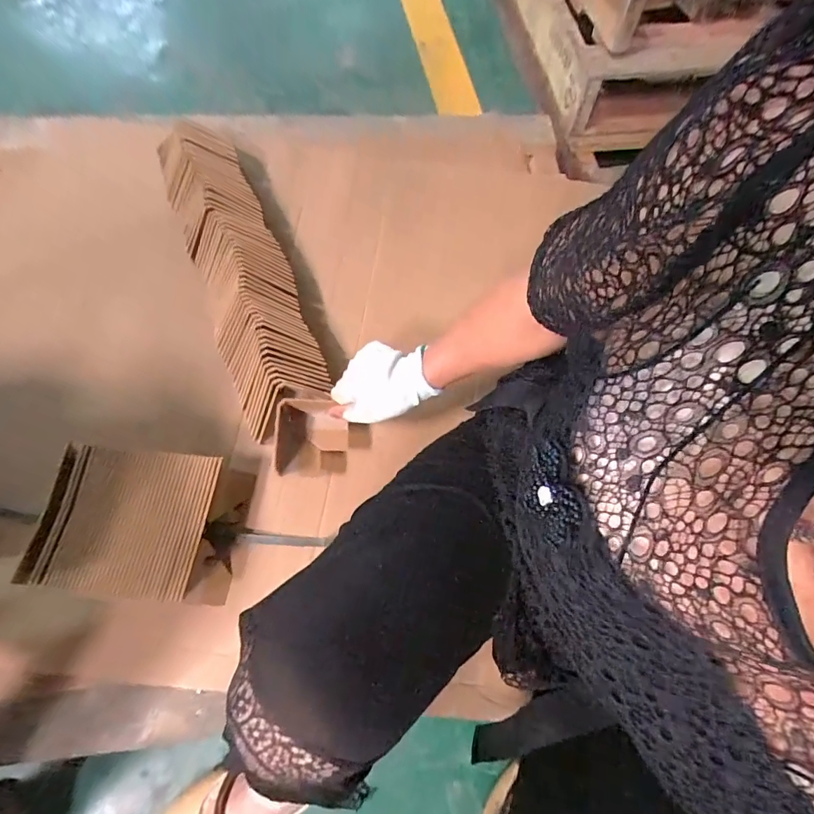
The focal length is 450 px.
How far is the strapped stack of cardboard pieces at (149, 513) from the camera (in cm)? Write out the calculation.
Edges: (13, 581), (255, 478)
Physical size ≈ 30.2 cm
Size in pixels = √((255 - 13)² + (581 - 478)²) = 263 px
Distance from the camera = focal length × physical size / size in pixels = 450 × 30.2 / 263 = 51.7 cm
